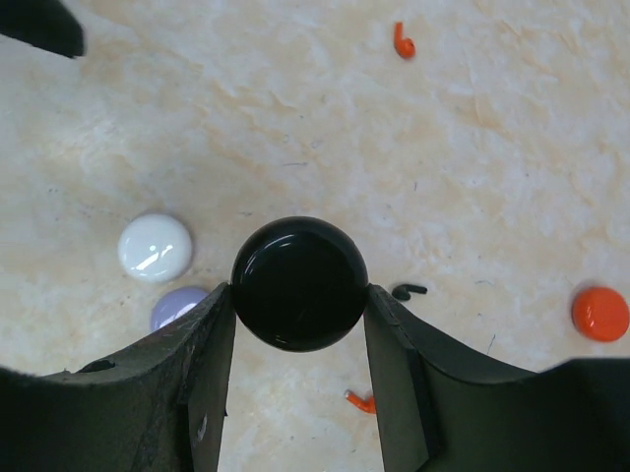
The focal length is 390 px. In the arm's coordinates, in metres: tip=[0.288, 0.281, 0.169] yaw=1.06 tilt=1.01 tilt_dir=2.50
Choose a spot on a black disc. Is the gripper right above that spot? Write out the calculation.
Black disc: at (298, 272)
Where the gripper would land: (305, 291)
Gap right in the image ≈ -0.006 m
Gap up in the image ≈ 0.007 m
Image right, in the arm's axes = (cos(yaw), sin(yaw)) = (cos(1.06), sin(1.06)) = (0.489, 0.872)
Image up, in the arm's axes = (-sin(yaw), cos(yaw)) = (-0.872, 0.489)
Move = gap right × image right + gap up × image up = -0.006 × (0.489, 0.872) + 0.007 × (-0.872, 0.489) = (-0.009, -0.002) m
New position = tip + move = (0.288, 0.281) + (-0.009, -0.002) = (0.279, 0.279) m
Distance to move = √((-0.009)² + (-0.002)²) = 0.009 m
Lined up (within 0.02 m)? 0.009 < 0.02, so yes
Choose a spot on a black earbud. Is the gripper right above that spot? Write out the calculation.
Black earbud: at (401, 290)
Where the gripper would land: (305, 291)
Gap right in the image ≈ 0.108 m
Gap up in the image ≈ -0.002 m
Image right, in the arm's axes = (cos(yaw), sin(yaw)) = (cos(1.06), sin(1.06)) = (0.489, 0.872)
Image up, in the arm's axes = (-sin(yaw), cos(yaw)) = (-0.872, 0.489)
Move = gap right × image right + gap up × image up = 0.108 × (0.489, 0.872) + (-0.002) × (-0.872, 0.489) = (0.055, 0.093) m
New position = tip + move = (0.288, 0.281) + (0.055, 0.093) = (0.343, 0.374) m
Distance to move = √(0.055² + 0.093²) = 0.108 m
Lined up (within 0.02 m)? 0.108 ≥ 0.02, so no
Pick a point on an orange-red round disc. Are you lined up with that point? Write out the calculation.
Orange-red round disc: at (600, 314)
Where the gripper would land: (305, 291)
Gap right in the image ≈ 0.287 m
Gap up in the image ≈ -0.023 m
Image right, in the arm's axes = (cos(yaw), sin(yaw)) = (cos(1.06), sin(1.06)) = (0.489, 0.872)
Image up, in the arm's axes = (-sin(yaw), cos(yaw)) = (-0.872, 0.489)
Move = gap right × image right + gap up × image up = 0.287 × (0.489, 0.872) + (-0.023) × (-0.872, 0.489) = (0.160, 0.239) m
New position = tip + move = (0.288, 0.281) + (0.160, 0.239) = (0.448, 0.520) m
Distance to move = √(0.160² + 0.239²) = 0.288 m
Lined up (within 0.02 m)? 0.288 ≥ 0.02, so no
